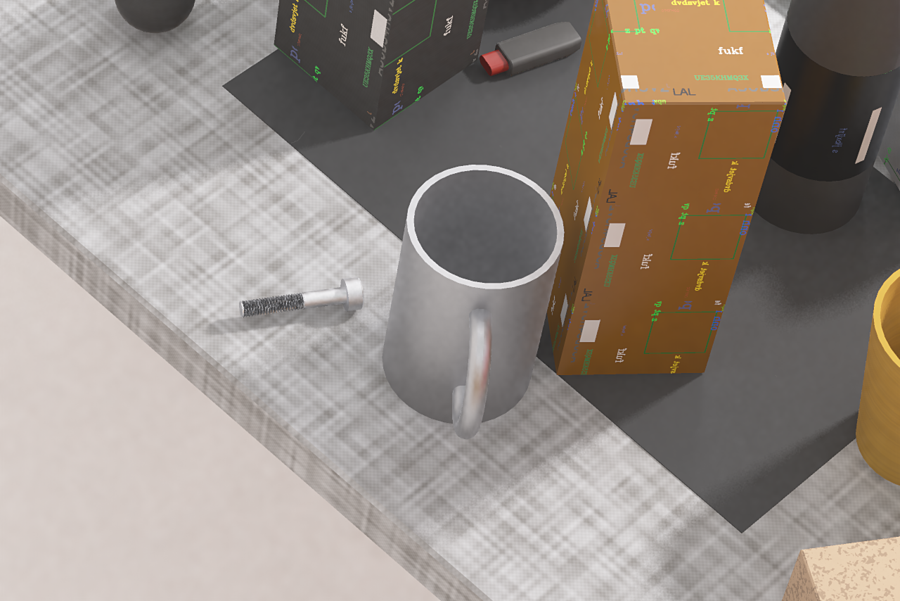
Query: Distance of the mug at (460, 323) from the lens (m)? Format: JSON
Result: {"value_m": 1.49}
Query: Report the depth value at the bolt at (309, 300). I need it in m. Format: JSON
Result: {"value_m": 1.56}
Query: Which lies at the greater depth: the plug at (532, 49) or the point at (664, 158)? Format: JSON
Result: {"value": "plug at (532, 49)"}
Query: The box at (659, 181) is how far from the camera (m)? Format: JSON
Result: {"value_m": 1.46}
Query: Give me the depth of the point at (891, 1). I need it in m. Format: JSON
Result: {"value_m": 1.52}
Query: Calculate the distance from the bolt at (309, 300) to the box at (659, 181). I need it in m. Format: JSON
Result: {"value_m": 0.19}
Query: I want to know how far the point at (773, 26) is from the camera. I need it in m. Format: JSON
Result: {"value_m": 1.72}
